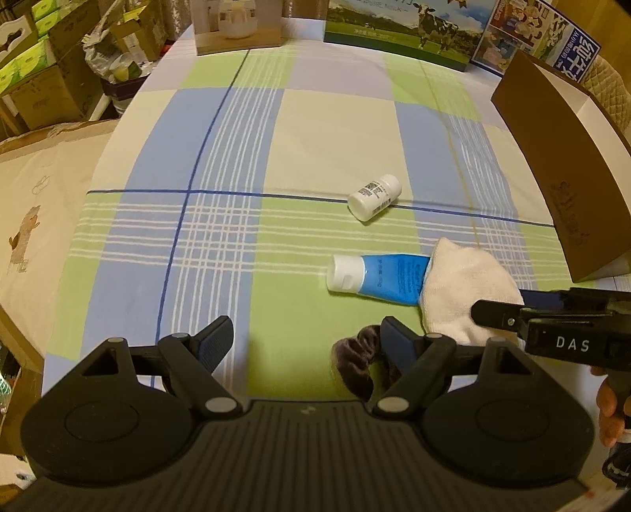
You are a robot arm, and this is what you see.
Is the small white bottle @ (375, 196) more than 60 millimeters wide, edge to edge? True or false?
false
dist the dark scrunchie @ (357, 364) to the cloth @ (465, 291)?
around 99 millimeters
How far from the camera would you say the cloth @ (465, 291) is?
around 196 millimeters
